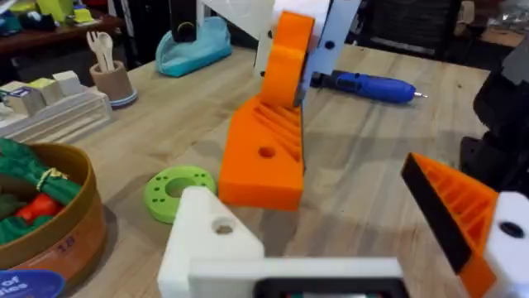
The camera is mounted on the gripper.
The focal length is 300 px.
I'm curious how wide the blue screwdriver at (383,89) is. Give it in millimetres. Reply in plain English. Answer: The true width of the blue screwdriver at (383,89) is 42 mm.
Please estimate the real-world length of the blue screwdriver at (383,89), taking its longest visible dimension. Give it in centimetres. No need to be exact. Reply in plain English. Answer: End to end, the blue screwdriver at (383,89) spans about 22 cm.
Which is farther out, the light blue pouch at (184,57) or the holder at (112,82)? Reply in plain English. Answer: Between the light blue pouch at (184,57) and the holder at (112,82), the one lying at greater depth is the light blue pouch.
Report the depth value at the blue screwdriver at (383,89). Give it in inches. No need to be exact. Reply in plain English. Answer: The camera is separated from the blue screwdriver at (383,89) by 24 in.
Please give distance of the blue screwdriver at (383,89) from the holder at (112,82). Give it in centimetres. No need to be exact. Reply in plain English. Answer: Between the blue screwdriver at (383,89) and the holder at (112,82), the distance is 51 cm.
